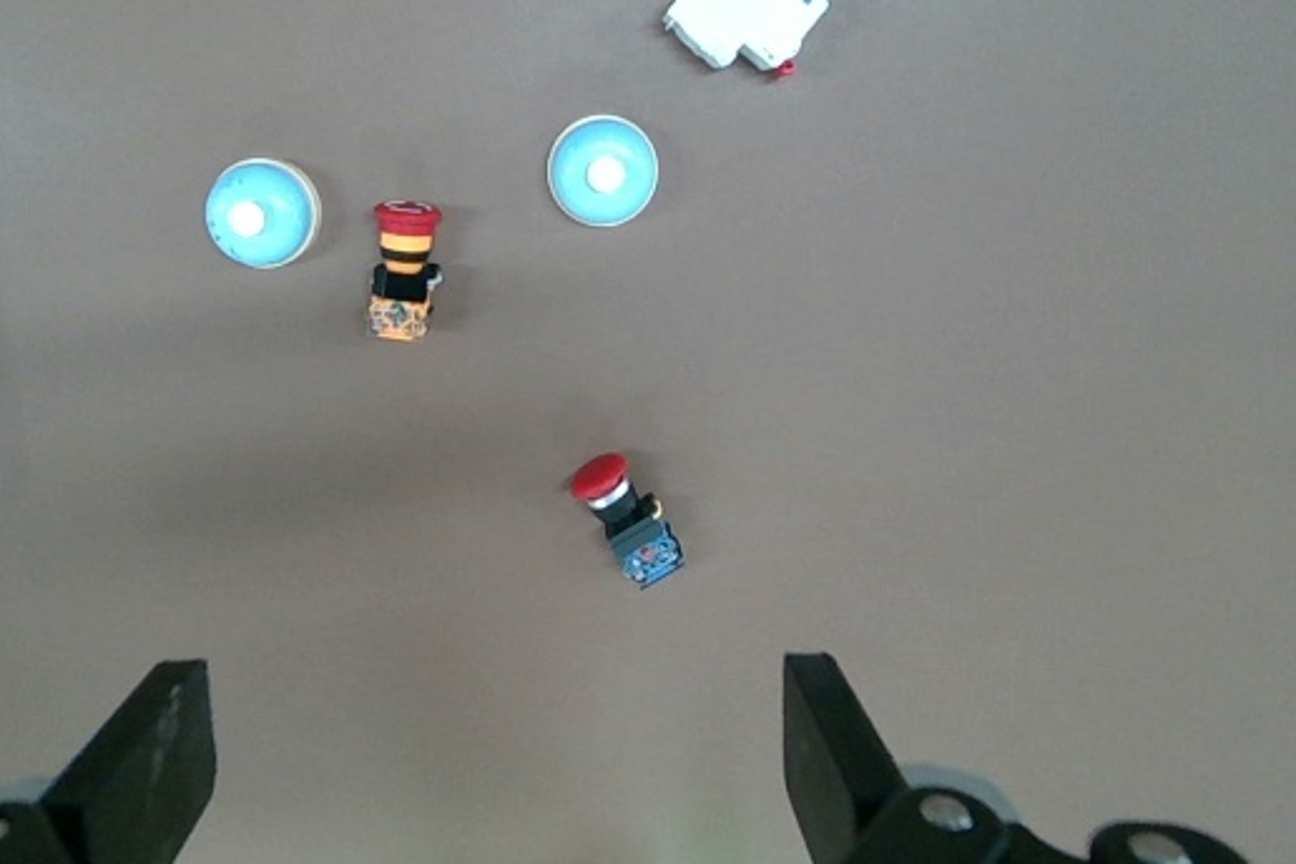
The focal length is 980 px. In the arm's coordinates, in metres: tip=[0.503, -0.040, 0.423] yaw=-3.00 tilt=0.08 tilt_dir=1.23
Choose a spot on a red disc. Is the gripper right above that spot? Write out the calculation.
Red disc: at (601, 473)
Where the gripper would land: (560, 289)
Offset right in the picture ≈ 0.023 m
Offset up in the picture ≈ -0.107 m
Picture right, in the arm's axes = (cos(yaw), sin(yaw)) = (cos(-3.00), sin(-3.00)) = (-0.990, -0.141)
Picture up, in the arm's axes = (-sin(yaw), cos(yaw)) = (0.141, -0.990)
Move = offset right * picture right + offset up * picture up = 0.023 * (-0.990, -0.141) + (-0.107) * (0.141, -0.990) = (-0.038, 0.103) m
Goal = tip + move = (0.503, -0.040) + (-0.038, 0.103) = (0.465, 0.063) m
Distance to move = sqrt((-0.038)^2 + 0.103^2) = 0.110 m
Lined up (within 0.02 m)? 0.110 >= 0.02, so no
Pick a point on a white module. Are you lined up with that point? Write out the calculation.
White module: at (752, 8)
Where the gripper would land: (560, 289)
Offset right in the picture ≈ 0.105 m
Offset up in the picture ≈ 0.157 m
Picture right, in the arm's axes = (cos(yaw), sin(yaw)) = (cos(-3.00), sin(-3.00)) = (-0.990, -0.141)
Picture up, in the arm's axes = (-sin(yaw), cos(yaw)) = (0.141, -0.990)
Move = offset right * picture right + offset up * picture up = 0.105 * (-0.990, -0.141) + 0.157 * (0.141, -0.990) = (-0.082, -0.170) m
Goal = tip + move = (0.503, -0.040) + (-0.082, -0.170) = (0.421, -0.210) m
Distance to move = sqrt((-0.082)^2 + (-0.170)^2) = 0.189 m
Lined up (within 0.02 m)? 0.189 >= 0.02, so no
